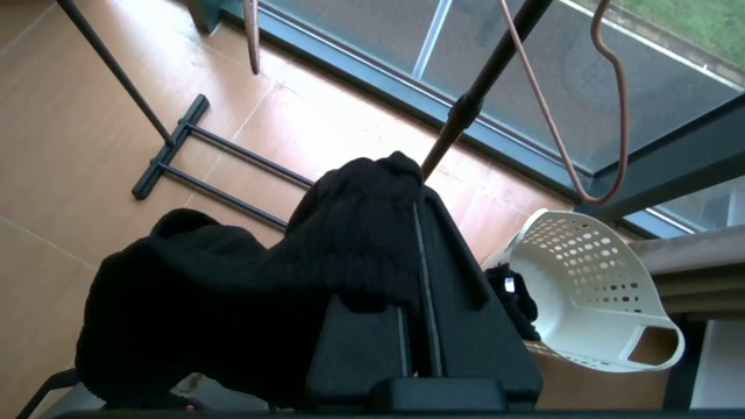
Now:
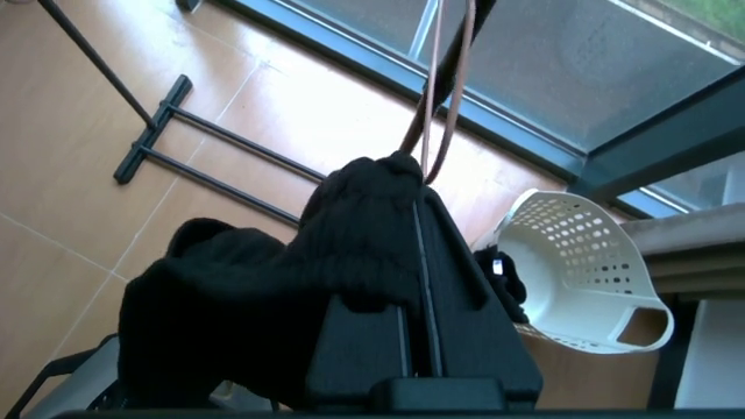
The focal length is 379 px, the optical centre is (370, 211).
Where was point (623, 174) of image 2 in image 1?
[629, 194]
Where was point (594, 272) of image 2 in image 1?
[602, 291]
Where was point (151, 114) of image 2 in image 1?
[170, 131]
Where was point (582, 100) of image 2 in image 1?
[588, 123]
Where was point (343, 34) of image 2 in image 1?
[356, 57]
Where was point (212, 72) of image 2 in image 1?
[228, 92]
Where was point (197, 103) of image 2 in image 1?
[214, 121]
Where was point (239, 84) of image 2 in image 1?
[254, 104]
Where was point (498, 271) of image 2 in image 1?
[510, 289]
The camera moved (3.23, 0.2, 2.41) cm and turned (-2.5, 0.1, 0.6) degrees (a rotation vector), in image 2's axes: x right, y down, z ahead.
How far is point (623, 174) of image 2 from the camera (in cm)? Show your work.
In image 1: (629, 194)
Lens distortion: small
Corrected for the turn = (629, 194) rotated by (2.5, -0.1, -0.6) degrees = (629, 175)
Disparity in x = 629 - 623 = 6 px, too small to triangulate
Depth ~ 103.0 cm
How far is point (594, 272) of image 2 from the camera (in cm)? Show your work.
In image 1: (602, 291)
Lens distortion: small
Corrected for the turn = (602, 291) rotated by (2.5, -0.1, -0.6) degrees = (600, 271)
Disparity in x = 600 - 594 = 6 px, too small to triangulate
Depth ~ 106.9 cm
